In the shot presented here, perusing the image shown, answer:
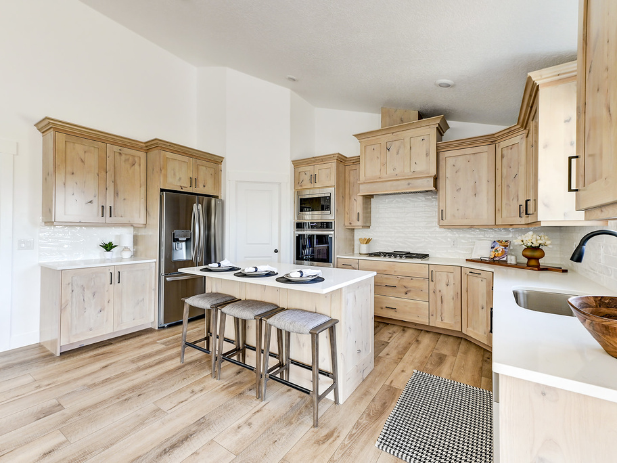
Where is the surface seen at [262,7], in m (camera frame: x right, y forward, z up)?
(-0.43, 2.73, 2.10)

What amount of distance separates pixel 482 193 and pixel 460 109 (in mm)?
1110

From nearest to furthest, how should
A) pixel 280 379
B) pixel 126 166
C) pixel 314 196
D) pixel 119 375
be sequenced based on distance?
pixel 280 379 → pixel 119 375 → pixel 126 166 → pixel 314 196

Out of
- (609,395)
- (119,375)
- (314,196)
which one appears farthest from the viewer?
(314,196)

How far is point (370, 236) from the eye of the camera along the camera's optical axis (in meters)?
4.50

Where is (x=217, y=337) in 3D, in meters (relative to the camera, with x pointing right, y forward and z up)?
(-0.88, 2.82, -1.03)

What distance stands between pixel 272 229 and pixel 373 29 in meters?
2.85

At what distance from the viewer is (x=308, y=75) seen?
147 inches

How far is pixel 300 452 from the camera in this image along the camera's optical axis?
163 cm

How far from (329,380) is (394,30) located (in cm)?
289

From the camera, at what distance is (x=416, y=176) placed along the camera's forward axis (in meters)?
3.58

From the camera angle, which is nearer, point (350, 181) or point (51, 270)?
point (51, 270)

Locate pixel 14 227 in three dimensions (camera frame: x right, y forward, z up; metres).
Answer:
(-3.06, 3.09, 0.04)

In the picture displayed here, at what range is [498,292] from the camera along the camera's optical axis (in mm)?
1888

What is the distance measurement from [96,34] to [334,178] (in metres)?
3.50

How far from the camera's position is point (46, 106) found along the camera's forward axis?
10.8 feet

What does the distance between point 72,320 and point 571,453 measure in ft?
12.5

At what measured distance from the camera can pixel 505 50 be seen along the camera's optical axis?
2317 mm

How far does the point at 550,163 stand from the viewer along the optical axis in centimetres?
196

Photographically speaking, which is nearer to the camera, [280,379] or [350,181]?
[280,379]

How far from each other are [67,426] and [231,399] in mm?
995

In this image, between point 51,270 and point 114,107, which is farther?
point 114,107

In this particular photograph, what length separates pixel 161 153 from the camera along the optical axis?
3.70 meters
